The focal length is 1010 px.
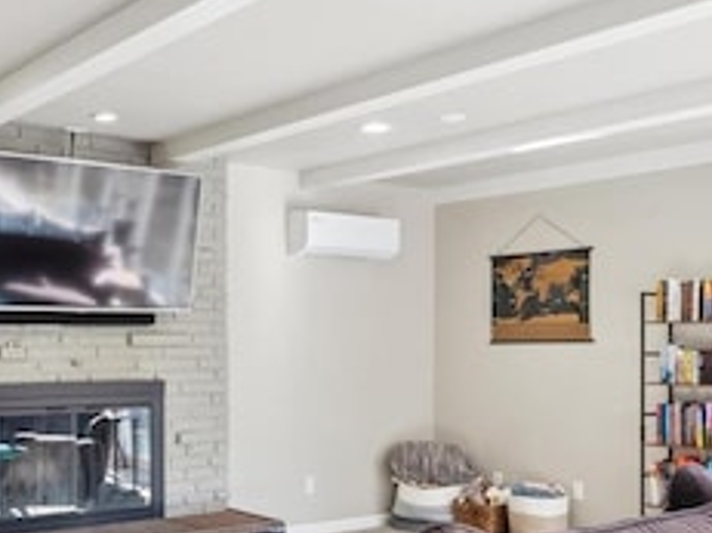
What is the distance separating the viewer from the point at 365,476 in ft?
22.2

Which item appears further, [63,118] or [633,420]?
[633,420]

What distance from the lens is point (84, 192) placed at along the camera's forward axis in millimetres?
5088

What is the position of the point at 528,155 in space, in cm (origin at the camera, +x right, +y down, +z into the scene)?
(102, -65, 624)

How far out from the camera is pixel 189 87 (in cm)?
445

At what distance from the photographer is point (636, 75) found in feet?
14.2

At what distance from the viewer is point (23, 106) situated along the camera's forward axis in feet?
13.6

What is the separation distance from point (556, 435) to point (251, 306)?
210cm

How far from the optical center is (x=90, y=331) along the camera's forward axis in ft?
17.5

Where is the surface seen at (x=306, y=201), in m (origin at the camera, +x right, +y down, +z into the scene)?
(-0.33, -0.41, 6.51)

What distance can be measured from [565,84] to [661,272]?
77.5 inches

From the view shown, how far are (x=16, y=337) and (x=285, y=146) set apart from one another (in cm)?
178

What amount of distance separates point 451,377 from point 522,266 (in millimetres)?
967

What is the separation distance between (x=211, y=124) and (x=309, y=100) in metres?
0.83

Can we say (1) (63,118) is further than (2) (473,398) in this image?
No

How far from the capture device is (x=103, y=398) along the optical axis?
17.4 feet

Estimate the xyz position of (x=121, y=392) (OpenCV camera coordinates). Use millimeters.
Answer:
(-1290, 695, 5384)

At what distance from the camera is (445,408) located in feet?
23.5

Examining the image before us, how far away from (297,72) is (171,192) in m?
1.48

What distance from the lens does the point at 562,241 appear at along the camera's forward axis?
6.54 meters
